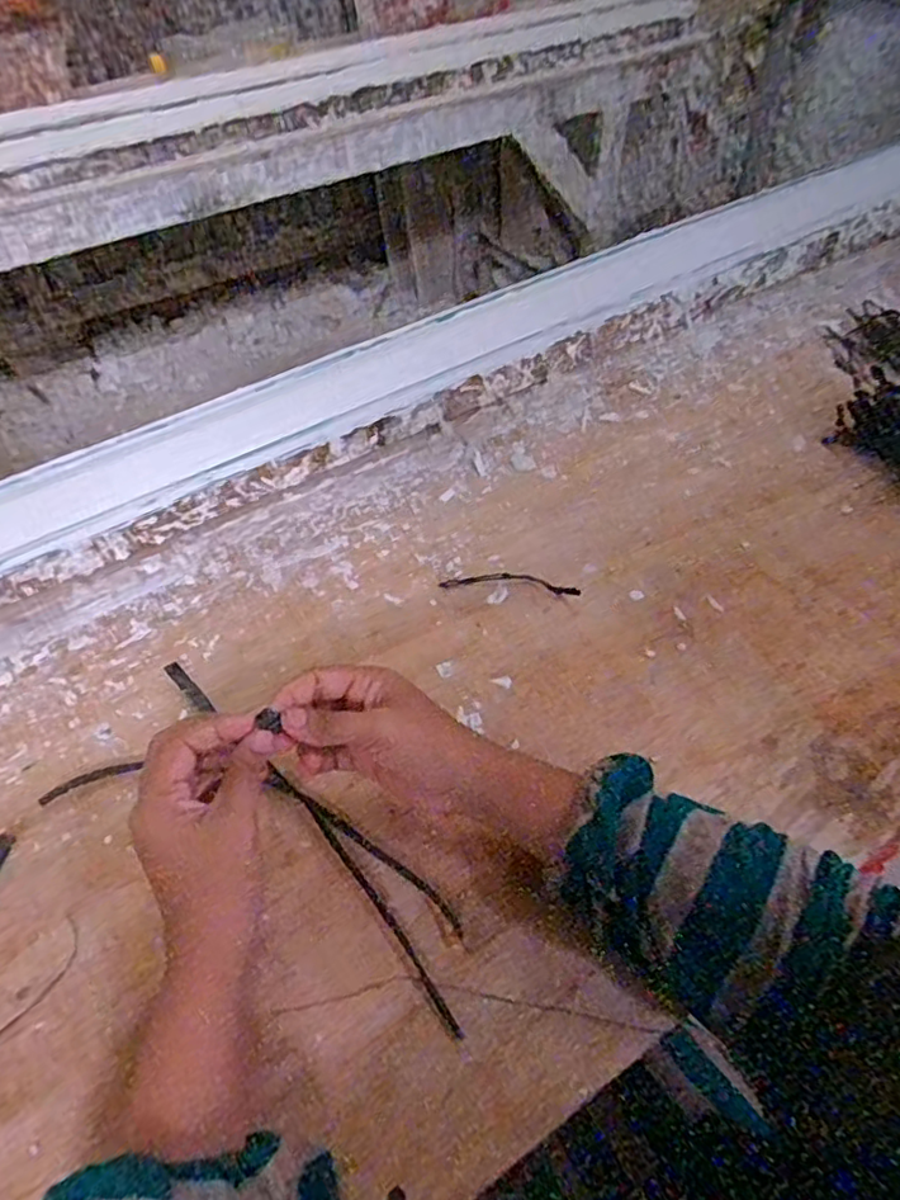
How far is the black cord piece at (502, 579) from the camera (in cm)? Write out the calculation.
Endpoints: (439, 582), (581, 591)
Physical size ~ 10.9 cm
Size in the image = sqrt((581 - 439)**2 + (591 - 582)**2) = 142 px
Focal length ~ 730 px
Distance = focal length * physical size / size in the image = 730 * 10.9 / 142 = 56.0 cm
